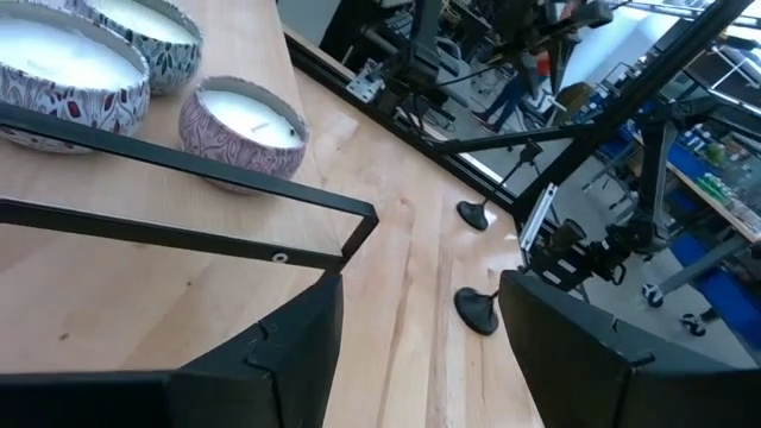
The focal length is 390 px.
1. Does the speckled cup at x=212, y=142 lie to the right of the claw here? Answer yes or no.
no
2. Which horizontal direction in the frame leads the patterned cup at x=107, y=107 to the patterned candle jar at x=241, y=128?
right
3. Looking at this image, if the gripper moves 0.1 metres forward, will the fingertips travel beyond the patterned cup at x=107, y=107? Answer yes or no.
yes
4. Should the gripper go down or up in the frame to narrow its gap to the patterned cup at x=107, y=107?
up
